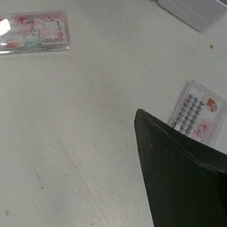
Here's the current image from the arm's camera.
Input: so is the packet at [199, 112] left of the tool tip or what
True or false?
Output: False.
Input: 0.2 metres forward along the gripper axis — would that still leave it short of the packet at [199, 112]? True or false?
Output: False.
